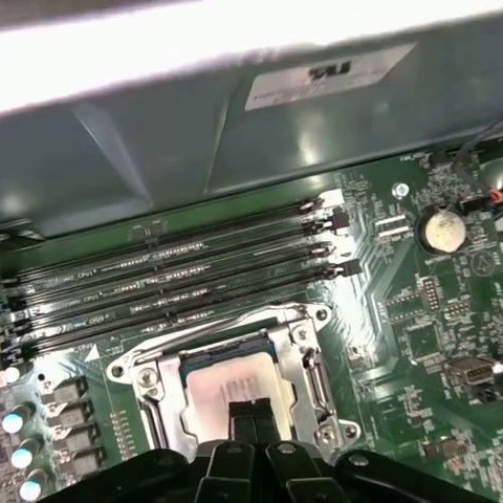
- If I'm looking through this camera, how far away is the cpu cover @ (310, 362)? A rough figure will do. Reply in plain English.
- From the lens, the cpu cover @ (310, 362) is about 7 inches away.
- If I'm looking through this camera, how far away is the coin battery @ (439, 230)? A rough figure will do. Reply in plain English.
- From the lens, the coin battery @ (439, 230) is about 8 inches away.
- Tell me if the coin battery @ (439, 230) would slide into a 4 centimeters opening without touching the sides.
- yep
